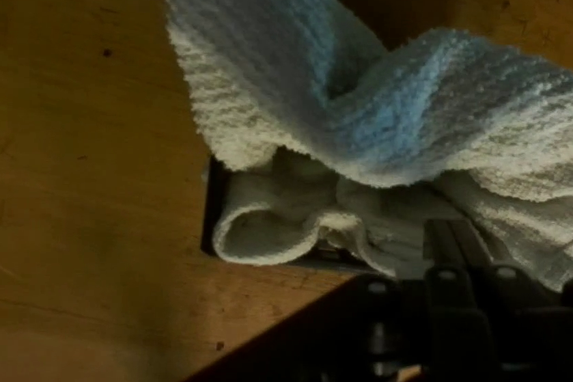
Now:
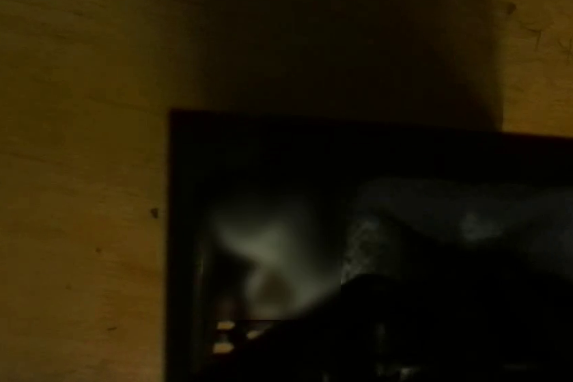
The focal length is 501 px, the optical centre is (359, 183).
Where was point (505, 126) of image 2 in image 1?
hidden
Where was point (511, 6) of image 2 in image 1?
[506, 2]
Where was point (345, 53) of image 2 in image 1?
[384, 30]
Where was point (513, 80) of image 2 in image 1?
hidden
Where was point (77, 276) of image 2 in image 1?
[193, 171]
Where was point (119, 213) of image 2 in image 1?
hidden
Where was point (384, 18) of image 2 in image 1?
[413, 6]
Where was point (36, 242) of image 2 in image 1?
[169, 146]
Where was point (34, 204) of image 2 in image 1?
[170, 120]
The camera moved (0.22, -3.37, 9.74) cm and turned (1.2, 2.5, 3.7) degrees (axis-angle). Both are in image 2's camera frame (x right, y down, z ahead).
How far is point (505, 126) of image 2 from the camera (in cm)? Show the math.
Match in image 1: hidden, so can't triangulate
Depth by eye ≈ 24.4 cm
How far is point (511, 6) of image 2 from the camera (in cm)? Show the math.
Match in image 1: (506, 2)
Lens distortion: small
With the camera's turn undone = (506, 2) rotated by (-1.2, -2.5, -3.7) degrees = (470, 7)
Disparity in x = 470 - 511 = -41 px
Pixels from centre = 470 - 359 = 111 px
Depth = (focal length · move right - pixels from centre · move ahead) / disparity = (501 · 0.22 - 111 · 9.74) / (-41) = (110.22 - 1081.14) / (-41) = -970.92 / (-41) = 23.7 cm
